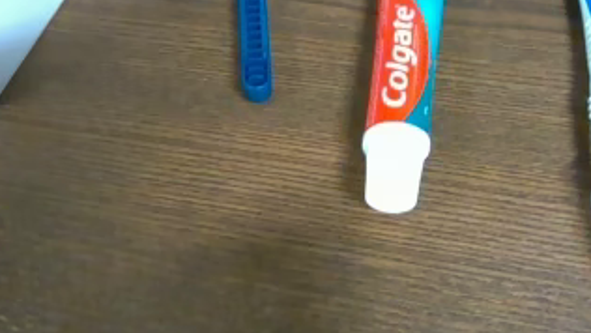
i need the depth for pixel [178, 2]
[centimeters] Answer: roughly 25.1 cm
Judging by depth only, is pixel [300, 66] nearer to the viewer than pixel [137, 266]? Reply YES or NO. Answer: NO
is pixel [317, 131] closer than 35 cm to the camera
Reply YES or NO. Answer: YES
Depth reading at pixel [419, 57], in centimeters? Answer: roughly 20.8 cm
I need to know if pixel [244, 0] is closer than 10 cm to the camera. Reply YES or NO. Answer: NO
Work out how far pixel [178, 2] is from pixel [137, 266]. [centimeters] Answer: roughly 11.5 cm
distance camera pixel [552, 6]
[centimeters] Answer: roughly 24.4 cm
